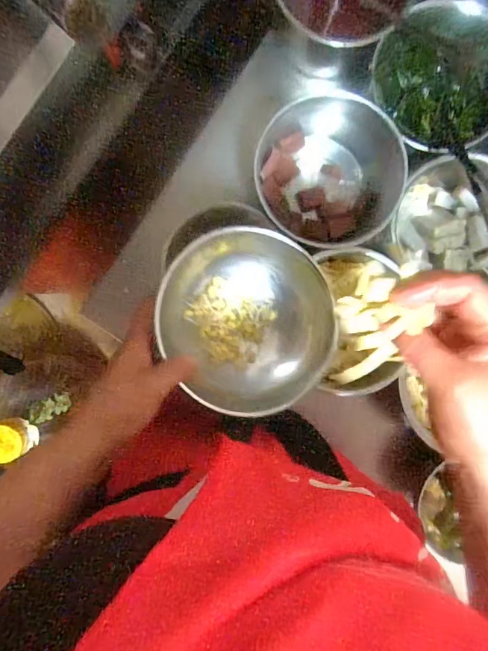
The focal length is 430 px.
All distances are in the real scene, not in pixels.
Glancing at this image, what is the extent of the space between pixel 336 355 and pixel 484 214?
266 millimetres

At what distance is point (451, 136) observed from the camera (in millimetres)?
464

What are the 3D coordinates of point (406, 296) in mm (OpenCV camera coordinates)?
(96, -18, 257)

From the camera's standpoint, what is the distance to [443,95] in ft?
1.518

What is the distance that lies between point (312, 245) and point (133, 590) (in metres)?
0.356

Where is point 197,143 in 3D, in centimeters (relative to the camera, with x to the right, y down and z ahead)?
(-5.6, -21.8, 51.9)

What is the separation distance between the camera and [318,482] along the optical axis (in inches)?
11.51

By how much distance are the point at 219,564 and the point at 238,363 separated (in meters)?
0.239

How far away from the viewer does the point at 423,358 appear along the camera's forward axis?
0.253 m

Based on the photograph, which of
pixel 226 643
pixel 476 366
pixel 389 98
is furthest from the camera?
pixel 389 98

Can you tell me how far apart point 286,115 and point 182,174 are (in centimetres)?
14.2

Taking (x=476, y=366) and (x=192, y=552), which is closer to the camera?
(x=192, y=552)

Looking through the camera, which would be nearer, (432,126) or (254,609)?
(254,609)

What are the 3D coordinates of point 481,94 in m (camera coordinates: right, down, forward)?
(0.253, -0.246, 0.461)

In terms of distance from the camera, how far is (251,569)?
0.191 meters

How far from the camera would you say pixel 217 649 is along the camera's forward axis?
0.159m

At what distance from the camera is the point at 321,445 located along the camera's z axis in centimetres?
36.7

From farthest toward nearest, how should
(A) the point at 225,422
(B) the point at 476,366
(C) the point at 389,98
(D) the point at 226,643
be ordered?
(C) the point at 389,98, (A) the point at 225,422, (B) the point at 476,366, (D) the point at 226,643

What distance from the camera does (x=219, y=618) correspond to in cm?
16.9

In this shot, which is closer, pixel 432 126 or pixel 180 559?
pixel 180 559

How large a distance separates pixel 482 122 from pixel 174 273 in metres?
0.377

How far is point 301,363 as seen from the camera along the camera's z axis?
397 millimetres

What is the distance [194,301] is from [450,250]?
0.313m
